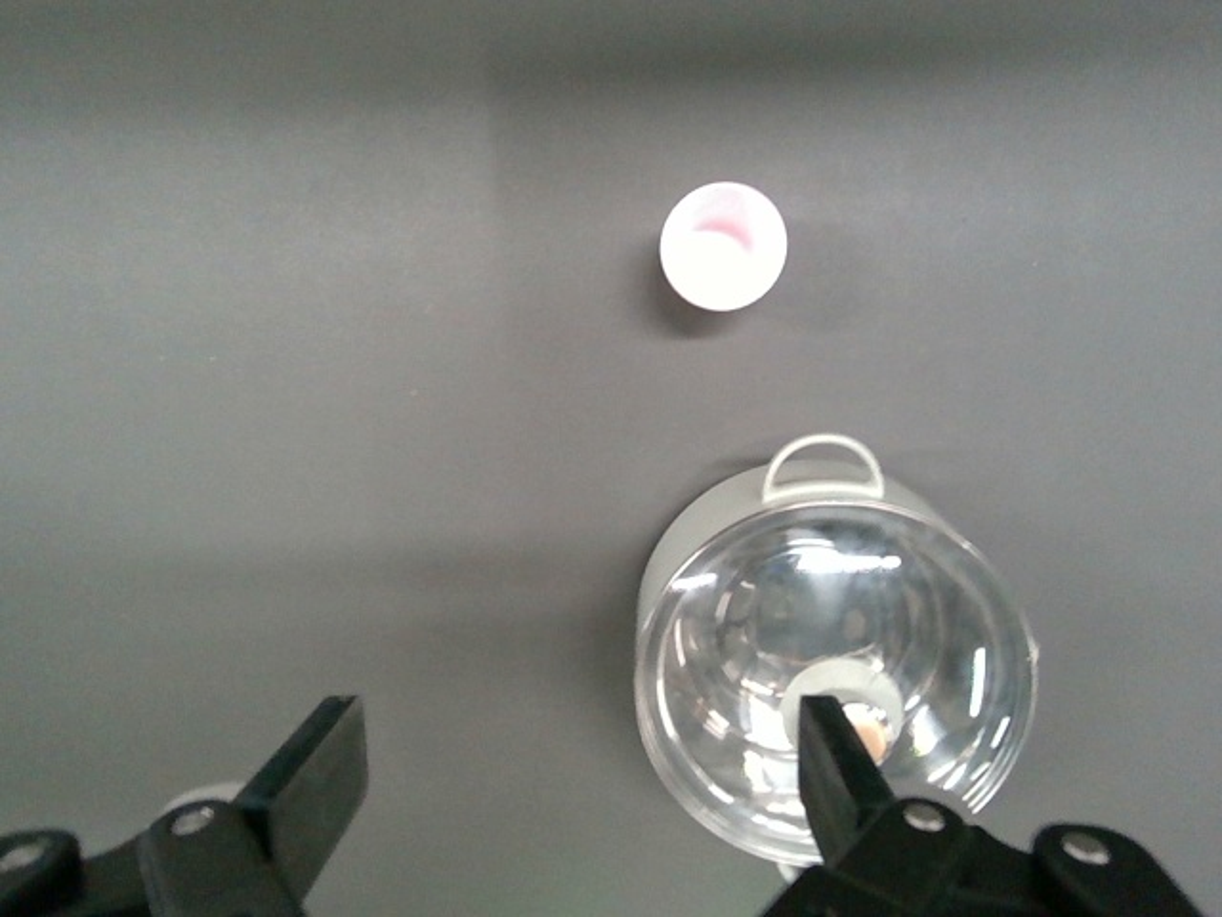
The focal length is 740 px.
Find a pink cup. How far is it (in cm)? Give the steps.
Pixel: (722, 245)
Endpoints: (723, 182), (723, 312)
Apparent size = 312 − 182 = 130 px
Physical size ≈ 8.4 cm
Depth = focal length × physical size ÷ apparent size = 740 × 8.4 ÷ 130 = 47.8 cm
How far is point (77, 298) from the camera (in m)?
0.573
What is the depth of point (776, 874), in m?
0.624
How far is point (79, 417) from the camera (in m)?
0.589
